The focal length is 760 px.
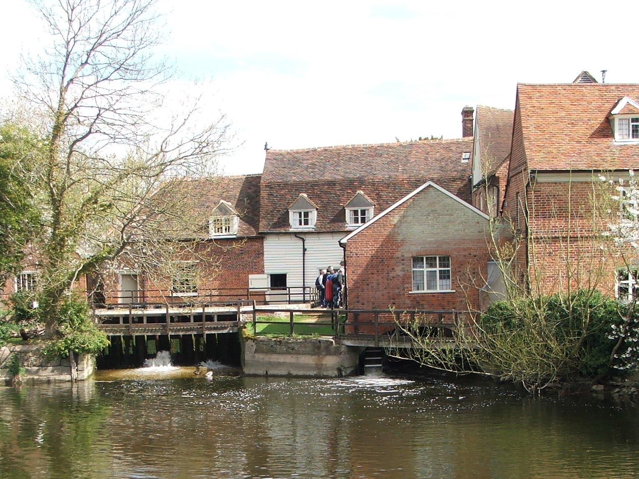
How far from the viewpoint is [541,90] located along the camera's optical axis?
953 inches

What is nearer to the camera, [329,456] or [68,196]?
[329,456]

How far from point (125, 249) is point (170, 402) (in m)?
5.71

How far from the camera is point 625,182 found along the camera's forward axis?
68.8ft

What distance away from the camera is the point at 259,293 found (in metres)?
32.4

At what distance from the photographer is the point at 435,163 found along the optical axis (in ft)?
115

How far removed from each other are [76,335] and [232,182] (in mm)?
15345

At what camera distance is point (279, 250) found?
33913 millimetres

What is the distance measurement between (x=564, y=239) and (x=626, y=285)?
2906 mm

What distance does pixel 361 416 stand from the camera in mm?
16524

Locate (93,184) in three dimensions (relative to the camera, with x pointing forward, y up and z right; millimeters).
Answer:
(22964, 1658, -6747)

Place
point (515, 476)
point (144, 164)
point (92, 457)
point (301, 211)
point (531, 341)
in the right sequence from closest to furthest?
point (515, 476) → point (92, 457) → point (531, 341) → point (144, 164) → point (301, 211)

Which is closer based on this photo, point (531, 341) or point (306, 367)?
point (531, 341)

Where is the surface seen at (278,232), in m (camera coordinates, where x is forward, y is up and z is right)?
(33.60, 0.33, -1.82)

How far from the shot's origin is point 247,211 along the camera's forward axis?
35.3 meters

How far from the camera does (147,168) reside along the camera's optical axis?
2181cm

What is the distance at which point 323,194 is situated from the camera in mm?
34739

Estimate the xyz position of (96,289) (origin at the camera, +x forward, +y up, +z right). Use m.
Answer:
(25.37, -1.64, -7.36)

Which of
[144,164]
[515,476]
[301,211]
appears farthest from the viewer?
[301,211]

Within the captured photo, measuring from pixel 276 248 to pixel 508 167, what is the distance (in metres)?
12.0

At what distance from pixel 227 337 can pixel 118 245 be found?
5711 mm

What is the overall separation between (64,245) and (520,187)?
13.9 m

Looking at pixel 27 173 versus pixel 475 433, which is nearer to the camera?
pixel 475 433
